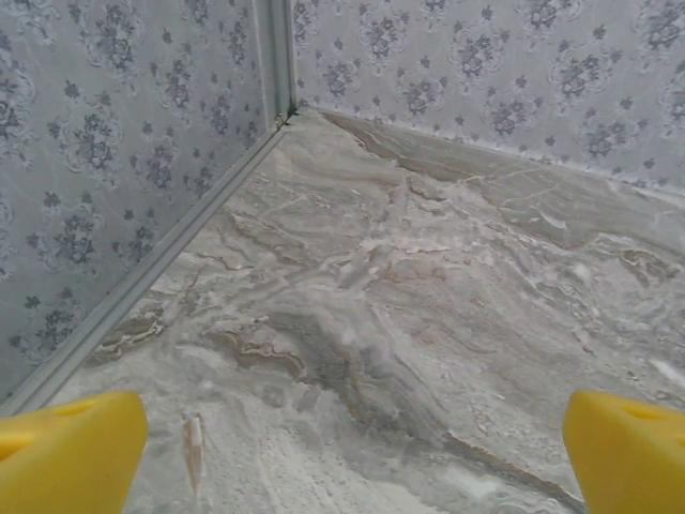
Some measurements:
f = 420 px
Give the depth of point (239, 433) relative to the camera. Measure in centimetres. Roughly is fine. 29 cm, roughly.
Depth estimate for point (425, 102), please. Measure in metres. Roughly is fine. It's roughly 0.55 m from the lens.
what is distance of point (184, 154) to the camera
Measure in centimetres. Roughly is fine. Depth: 47 cm.
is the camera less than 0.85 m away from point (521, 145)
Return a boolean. True
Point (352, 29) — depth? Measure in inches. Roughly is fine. 21 in or so.
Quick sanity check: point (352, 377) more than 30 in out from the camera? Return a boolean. False
